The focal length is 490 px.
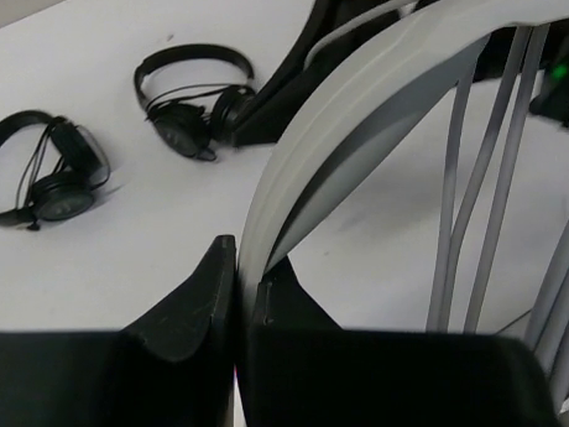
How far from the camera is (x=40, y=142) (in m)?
0.577

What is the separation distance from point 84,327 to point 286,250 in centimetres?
49.2

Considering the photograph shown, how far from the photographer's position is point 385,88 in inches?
3.91

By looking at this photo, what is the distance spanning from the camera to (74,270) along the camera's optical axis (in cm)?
55.7

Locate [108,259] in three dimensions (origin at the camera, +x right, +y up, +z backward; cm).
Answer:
(-20.5, -5.3, -56.2)

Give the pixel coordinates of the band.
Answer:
(371, 81)

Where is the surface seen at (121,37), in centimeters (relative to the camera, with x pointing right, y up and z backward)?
(-23.2, 25.0, -67.5)

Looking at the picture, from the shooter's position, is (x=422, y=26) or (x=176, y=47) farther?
(x=176, y=47)

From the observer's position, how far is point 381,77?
9.9cm

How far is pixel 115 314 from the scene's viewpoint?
540 millimetres

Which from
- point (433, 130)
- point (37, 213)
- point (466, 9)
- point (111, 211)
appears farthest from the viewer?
point (433, 130)

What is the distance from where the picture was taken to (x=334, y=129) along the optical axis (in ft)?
0.331

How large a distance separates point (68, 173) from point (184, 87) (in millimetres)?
197

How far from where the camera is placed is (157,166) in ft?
1.984

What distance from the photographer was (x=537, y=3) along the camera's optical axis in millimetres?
100

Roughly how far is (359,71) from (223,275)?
0.054m

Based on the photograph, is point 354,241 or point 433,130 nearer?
point 354,241

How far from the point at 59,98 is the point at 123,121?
97mm
